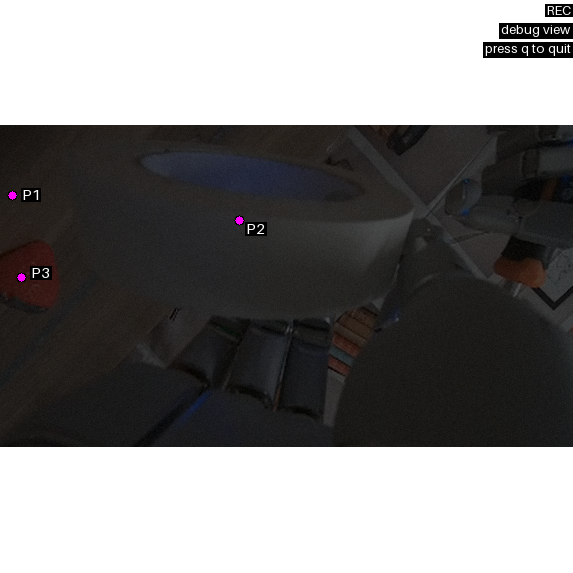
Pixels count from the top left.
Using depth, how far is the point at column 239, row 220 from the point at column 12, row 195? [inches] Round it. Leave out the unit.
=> 9
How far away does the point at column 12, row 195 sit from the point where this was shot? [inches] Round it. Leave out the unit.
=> 9
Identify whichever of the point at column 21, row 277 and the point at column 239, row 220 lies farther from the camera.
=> point at column 21, row 277
